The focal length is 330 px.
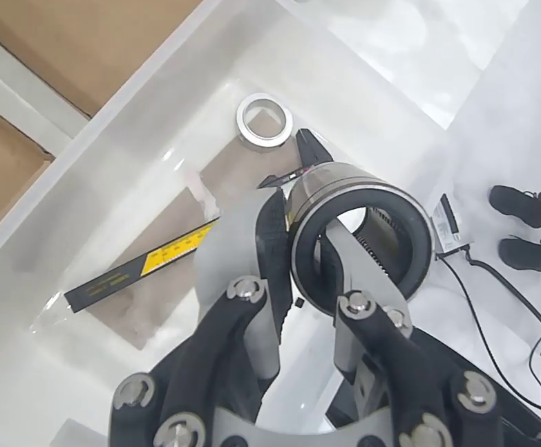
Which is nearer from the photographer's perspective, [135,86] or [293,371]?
[135,86]

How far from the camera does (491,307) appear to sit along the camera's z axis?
1110 mm

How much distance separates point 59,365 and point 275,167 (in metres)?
0.23

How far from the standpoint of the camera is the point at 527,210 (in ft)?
3.70

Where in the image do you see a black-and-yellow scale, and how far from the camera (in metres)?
[144,264], 0.261 metres

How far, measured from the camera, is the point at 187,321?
0.886 ft

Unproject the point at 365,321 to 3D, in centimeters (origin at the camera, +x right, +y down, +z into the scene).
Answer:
(2.5, 2.6, 8.6)

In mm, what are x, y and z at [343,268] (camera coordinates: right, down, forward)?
(23, 14, 105)

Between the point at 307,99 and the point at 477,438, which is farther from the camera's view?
the point at 307,99

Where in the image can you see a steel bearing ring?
(378, 198)

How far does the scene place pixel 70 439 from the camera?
0.19 meters

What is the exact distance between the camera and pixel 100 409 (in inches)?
9.88

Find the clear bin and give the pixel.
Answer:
(351,48)

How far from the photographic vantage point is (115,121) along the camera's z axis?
189 mm

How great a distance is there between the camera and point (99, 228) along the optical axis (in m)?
0.27

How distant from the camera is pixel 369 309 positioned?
89 millimetres

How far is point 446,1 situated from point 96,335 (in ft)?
1.62

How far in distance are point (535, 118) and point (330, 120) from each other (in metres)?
1.55

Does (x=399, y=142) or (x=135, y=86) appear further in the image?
(x=399, y=142)

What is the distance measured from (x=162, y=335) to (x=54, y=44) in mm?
250

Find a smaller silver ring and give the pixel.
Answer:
(263, 140)
